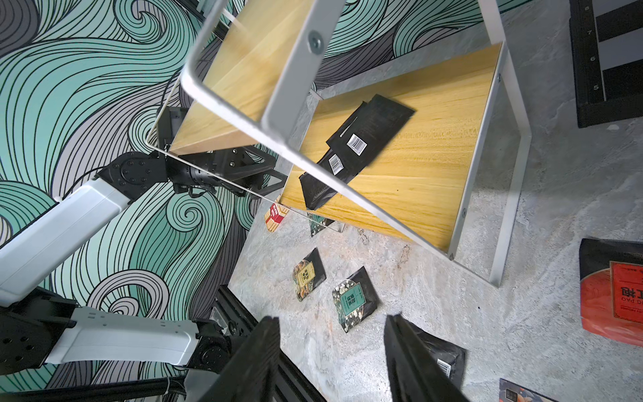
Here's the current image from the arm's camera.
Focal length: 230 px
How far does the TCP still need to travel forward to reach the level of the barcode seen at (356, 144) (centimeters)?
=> 22.5 cm.
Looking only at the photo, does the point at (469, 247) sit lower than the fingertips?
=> No.
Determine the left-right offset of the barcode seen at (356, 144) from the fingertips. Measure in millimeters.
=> I'd say 35 mm right.
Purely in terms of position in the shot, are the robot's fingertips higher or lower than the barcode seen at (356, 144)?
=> In the shot, the robot's fingertips appear lower than the barcode seen at (356, 144).
